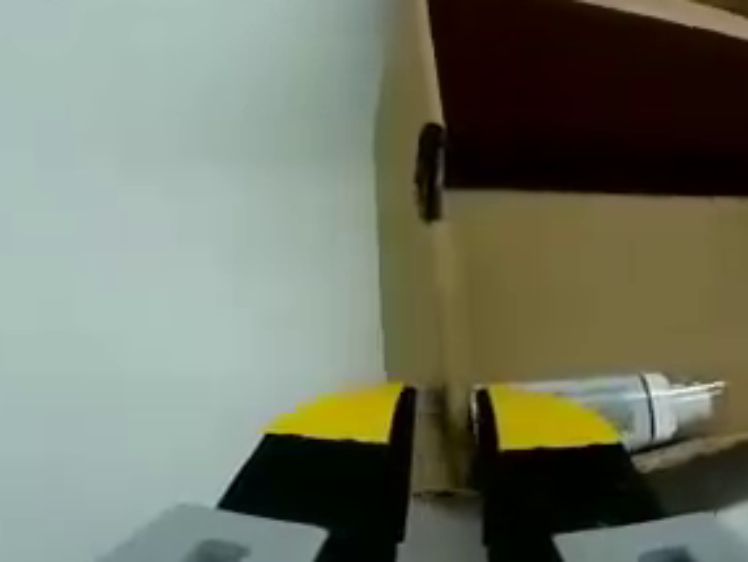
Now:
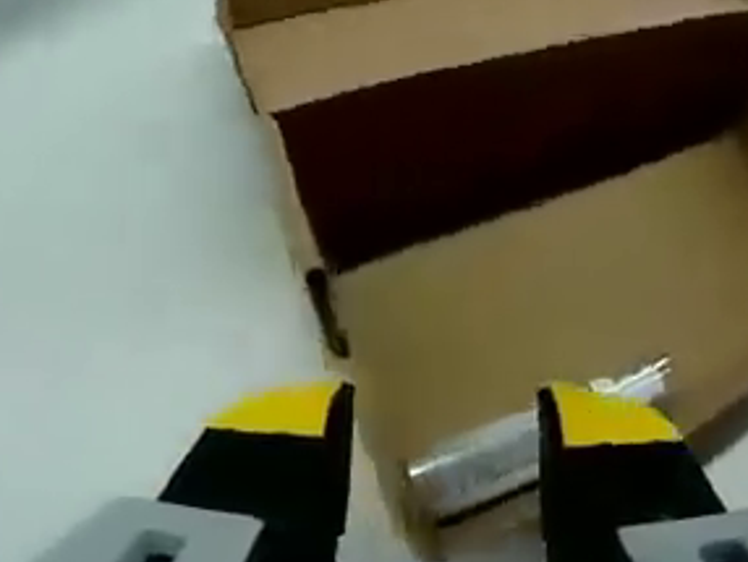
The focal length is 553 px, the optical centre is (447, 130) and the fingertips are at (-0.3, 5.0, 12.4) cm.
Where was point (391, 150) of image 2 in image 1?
[525, 75]
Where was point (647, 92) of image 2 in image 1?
out of view
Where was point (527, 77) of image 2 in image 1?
[662, 56]
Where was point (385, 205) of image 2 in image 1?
[497, 136]
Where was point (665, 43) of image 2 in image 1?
out of view
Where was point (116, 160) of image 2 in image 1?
[222, 21]
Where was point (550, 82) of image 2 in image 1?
[679, 73]
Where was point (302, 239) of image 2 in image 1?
[428, 95]
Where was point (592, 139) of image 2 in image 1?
[694, 148]
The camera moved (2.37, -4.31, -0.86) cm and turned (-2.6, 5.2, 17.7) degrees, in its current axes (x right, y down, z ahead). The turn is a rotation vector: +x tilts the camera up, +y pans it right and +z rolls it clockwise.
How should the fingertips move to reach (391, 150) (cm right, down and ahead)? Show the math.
In image 1: (525, 75)
Lens distortion: small
With the camera's turn undone = (525, 75) rotated by (2.6, -5.2, -17.7) degrees = (451, 37)
Shift in y = 37 - 150 = -113 px
Pixels from centre = 37 - 130 = -93 px
Depth = (focal length × move down - pixels from centre × move ahead) / shift = (553 × (-4.31) - (-93) × (-0.86)) / (-113) = (-2383.43 - 79.98) / (-113) = -2463.41 / (-113) = 21.8 cm
Right of the camera = (x - centre x) × depth / focal length = (391 - 447) × 21.8 / 553 = -2.2 cm
Down from the camera = (y - centre y) × depth / focal length = (150 - 130) × 21.8 / 553 = 0.8 cm
Offset = (right, down, depth) - fingertips = (-2.2, 0.8, 21.8) - (-0.3, 5.0, 12.4) = (-1.9, -4.2, 9.4) cm
Between the fingers? no
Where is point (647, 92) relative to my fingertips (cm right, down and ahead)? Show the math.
In image 1: out of view, so can't triangulate
Depth ≈ 27.8 cm
Right of the camera ≈ 10.5 cm
Down from the camera ≈ -2.0 cm
Offset = (right, down, depth) - fingertips = (10.5, -2.0, 27.8) - (-0.3, 5.0, 12.4) = (10.8, -7.0, 15.4) cm
Between the fingers? no
